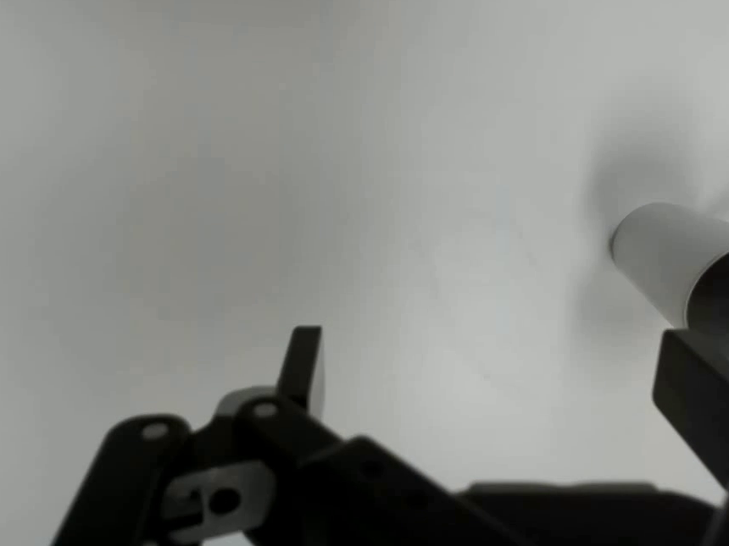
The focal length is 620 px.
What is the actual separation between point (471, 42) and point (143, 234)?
28.5 cm

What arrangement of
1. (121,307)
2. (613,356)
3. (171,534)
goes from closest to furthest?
1. (171,534)
2. (121,307)
3. (613,356)

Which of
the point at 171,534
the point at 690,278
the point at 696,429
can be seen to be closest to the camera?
the point at 171,534

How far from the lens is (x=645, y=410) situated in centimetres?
56.5

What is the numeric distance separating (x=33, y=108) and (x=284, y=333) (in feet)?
0.82

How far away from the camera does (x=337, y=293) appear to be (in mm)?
509

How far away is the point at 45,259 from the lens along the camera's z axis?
48.9 centimetres

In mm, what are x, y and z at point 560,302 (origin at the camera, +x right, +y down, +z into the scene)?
(165, 25, 520)

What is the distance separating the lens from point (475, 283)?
20.07 inches

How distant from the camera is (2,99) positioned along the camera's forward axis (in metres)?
0.45

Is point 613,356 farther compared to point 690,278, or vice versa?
point 613,356

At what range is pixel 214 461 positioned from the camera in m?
0.11

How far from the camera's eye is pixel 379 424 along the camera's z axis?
0.56 meters

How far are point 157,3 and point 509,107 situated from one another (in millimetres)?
258

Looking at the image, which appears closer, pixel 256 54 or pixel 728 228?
pixel 728 228

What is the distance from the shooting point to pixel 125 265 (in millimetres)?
493

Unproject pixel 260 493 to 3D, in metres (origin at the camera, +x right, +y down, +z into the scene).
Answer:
(-0.019, 0.041, 0.116)

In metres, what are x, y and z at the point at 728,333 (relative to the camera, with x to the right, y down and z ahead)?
(0.246, 0.041, 0.415)

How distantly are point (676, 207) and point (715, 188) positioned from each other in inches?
1.95

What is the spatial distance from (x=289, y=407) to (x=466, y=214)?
1.279 feet

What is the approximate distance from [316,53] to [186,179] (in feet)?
0.44

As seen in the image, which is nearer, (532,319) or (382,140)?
(382,140)

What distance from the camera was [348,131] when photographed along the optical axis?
0.46m
